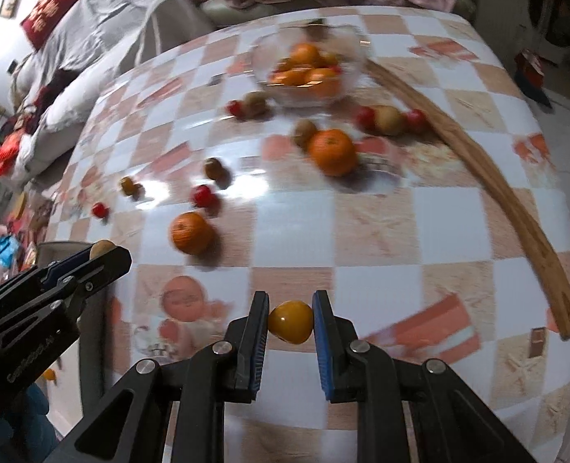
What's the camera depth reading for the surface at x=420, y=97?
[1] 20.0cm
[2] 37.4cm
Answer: [1]
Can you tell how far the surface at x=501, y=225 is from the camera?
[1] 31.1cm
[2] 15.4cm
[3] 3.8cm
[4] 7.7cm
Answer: [2]
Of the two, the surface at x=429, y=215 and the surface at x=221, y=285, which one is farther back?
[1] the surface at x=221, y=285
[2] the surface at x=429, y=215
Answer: [1]
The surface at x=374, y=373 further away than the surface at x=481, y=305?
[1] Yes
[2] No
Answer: [2]
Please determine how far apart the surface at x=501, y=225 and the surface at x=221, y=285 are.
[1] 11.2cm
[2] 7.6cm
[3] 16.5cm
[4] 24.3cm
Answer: [4]
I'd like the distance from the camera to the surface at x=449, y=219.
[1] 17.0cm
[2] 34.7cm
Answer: [1]
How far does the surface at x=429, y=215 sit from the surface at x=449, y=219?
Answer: 1.8cm
